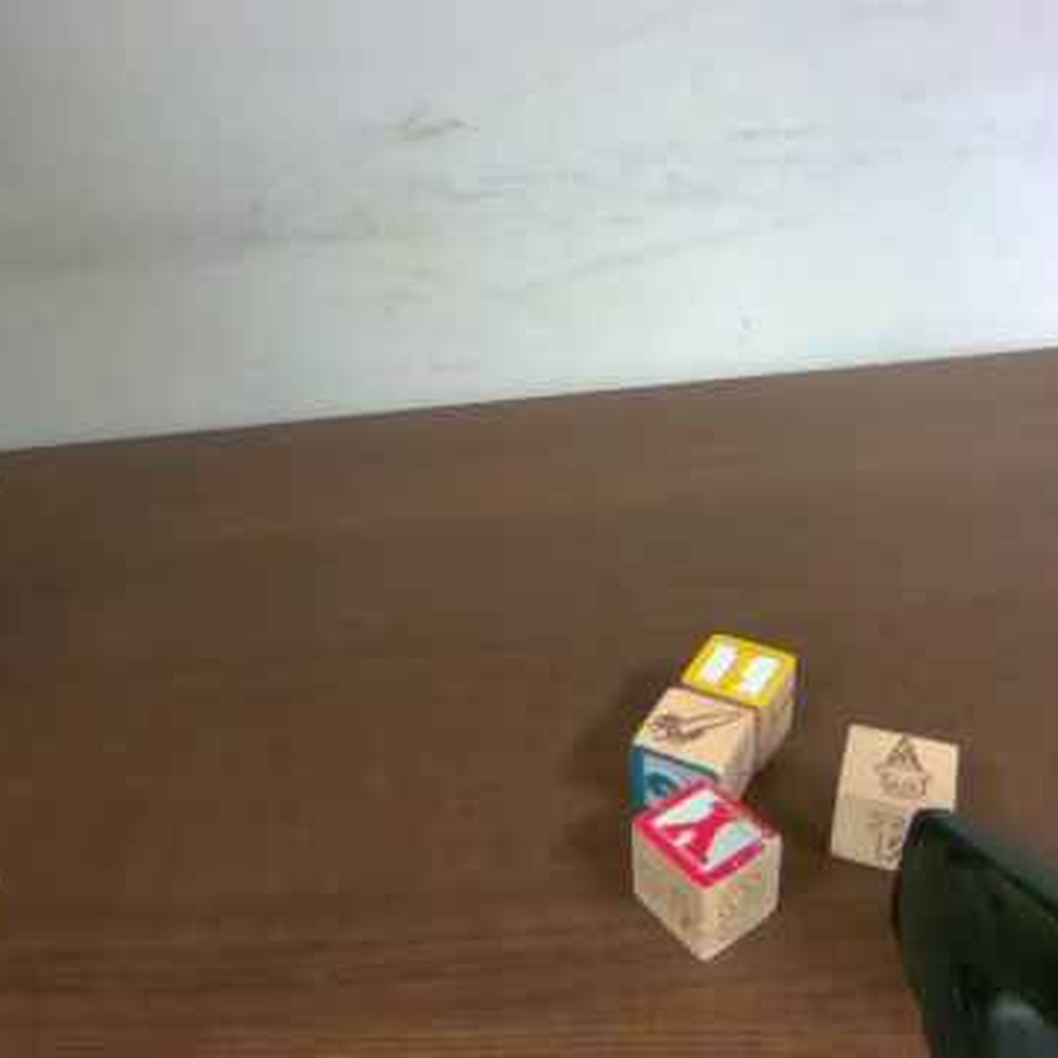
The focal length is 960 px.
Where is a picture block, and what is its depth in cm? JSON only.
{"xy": [709, 850], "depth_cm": 26.1}
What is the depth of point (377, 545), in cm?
48.8
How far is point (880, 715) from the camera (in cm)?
33.8
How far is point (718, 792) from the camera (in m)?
0.278
